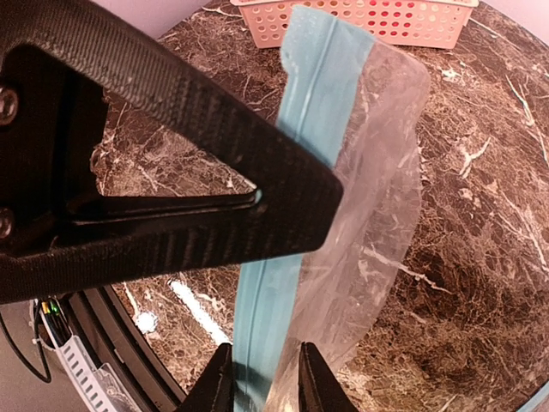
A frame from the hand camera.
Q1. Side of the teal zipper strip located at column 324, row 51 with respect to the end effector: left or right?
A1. My answer: right.

